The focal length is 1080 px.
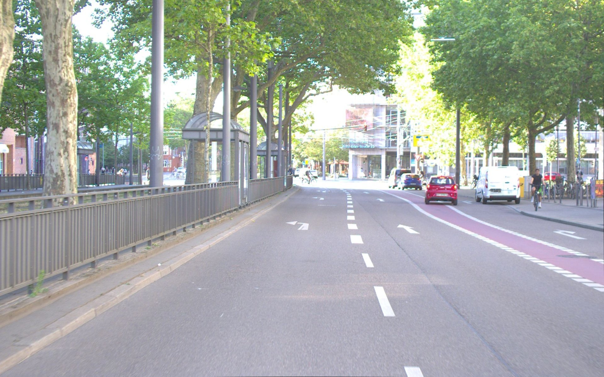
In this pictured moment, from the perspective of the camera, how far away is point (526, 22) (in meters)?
57.9

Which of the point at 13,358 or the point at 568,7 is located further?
the point at 568,7

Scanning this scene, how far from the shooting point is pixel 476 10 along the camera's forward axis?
62331 mm

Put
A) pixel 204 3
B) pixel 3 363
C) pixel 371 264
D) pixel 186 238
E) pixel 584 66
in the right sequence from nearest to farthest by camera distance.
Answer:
pixel 3 363
pixel 371 264
pixel 186 238
pixel 204 3
pixel 584 66

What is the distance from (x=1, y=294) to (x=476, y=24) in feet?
178

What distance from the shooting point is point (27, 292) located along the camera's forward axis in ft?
33.9

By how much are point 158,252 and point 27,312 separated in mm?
7051

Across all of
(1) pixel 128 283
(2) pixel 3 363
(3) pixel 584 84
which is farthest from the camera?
(3) pixel 584 84

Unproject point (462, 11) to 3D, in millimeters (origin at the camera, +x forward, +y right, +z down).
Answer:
(62697, 9452, -10048)

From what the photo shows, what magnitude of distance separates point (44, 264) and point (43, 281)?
17 cm

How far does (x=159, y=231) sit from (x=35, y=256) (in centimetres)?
710

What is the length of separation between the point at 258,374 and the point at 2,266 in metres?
2.62

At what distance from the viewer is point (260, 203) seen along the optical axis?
133 ft

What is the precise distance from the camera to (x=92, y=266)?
42.5 feet

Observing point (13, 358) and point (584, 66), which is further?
point (584, 66)

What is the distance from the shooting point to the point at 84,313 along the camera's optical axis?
36.2ft

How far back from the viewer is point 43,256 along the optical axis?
10793mm

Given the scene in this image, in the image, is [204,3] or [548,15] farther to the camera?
[548,15]

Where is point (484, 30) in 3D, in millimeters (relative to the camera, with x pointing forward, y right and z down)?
(60812, 10440, -8623)

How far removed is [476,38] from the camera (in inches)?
2408

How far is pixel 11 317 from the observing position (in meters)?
9.84

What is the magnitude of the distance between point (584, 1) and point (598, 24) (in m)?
4.23

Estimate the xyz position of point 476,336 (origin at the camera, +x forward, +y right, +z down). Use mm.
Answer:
(10738, 1761, 1501)
